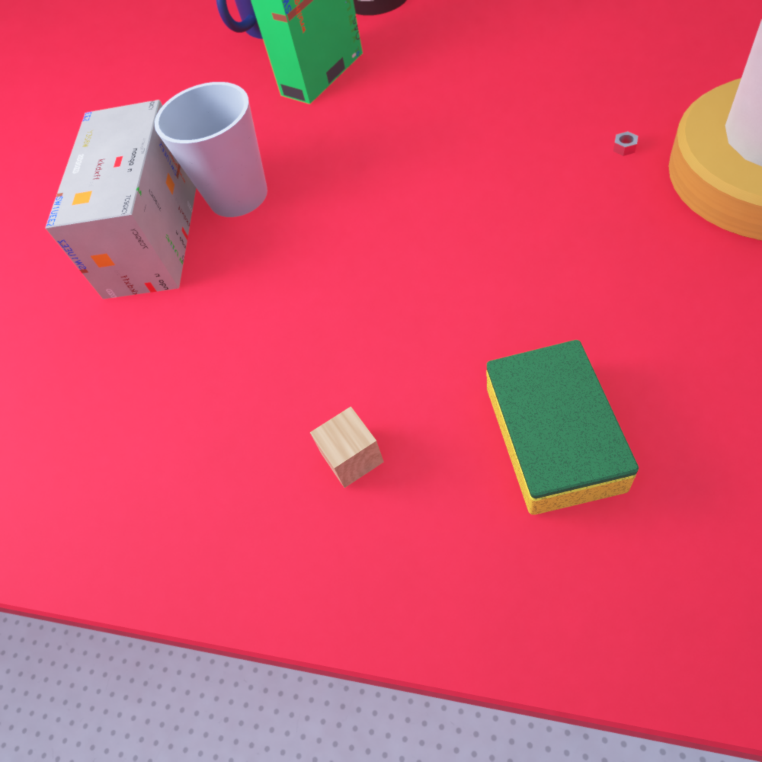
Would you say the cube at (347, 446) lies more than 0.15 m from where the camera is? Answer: yes
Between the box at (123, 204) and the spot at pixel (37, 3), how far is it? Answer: 0.57 m
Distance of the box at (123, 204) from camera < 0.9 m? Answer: yes
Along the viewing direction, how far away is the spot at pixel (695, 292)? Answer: 0.41 m
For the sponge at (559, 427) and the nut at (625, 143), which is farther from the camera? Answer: the nut
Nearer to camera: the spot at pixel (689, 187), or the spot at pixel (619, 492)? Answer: the spot at pixel (619, 492)
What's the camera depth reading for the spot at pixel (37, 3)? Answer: 0.79 m
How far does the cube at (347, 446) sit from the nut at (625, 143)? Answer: 0.33 m
